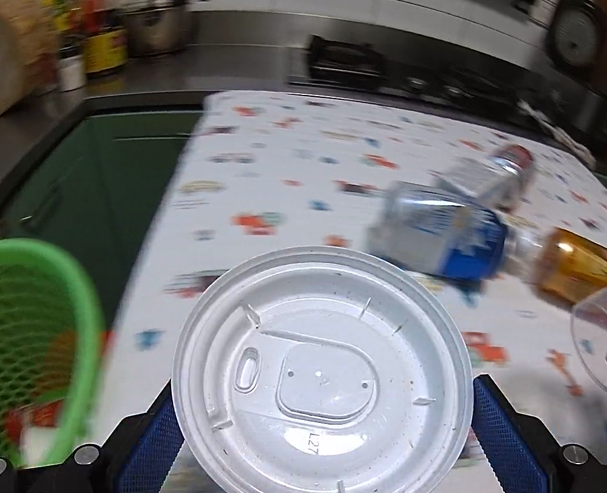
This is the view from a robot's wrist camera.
The spot at column 571, row 30 sits 0.820 m from the camera.
Relative to the camera, the white lid @ column 320, row 400 sits at a depth of 0.109 m.
The spot at column 299, row 117 is at a depth of 0.552 m.
The direct distance between the spot at column 183, row 143 and the white lid @ column 320, row 400 works out to 0.744 m.
The z-distance from the camera to the spot at column 175, row 124 is 0.715 m.
Seen from the camera, the spot at column 301, row 7 lies at a depth of 1.002 m.
